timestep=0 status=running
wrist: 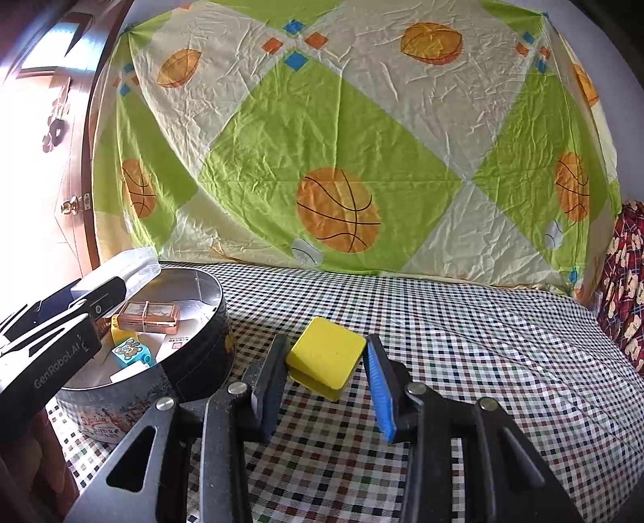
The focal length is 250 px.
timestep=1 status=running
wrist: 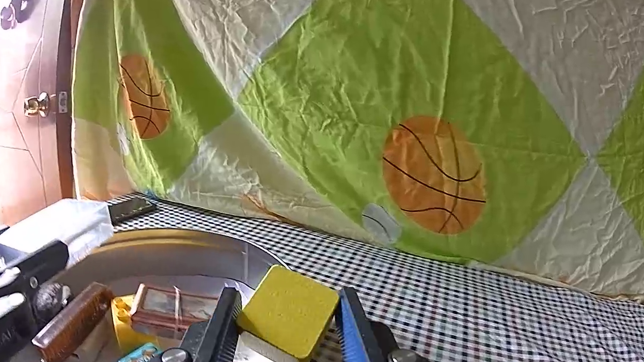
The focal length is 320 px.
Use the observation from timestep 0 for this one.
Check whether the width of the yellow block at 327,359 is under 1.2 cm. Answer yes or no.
no
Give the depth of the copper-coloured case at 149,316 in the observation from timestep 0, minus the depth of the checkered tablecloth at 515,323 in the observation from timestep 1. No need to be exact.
-8 cm
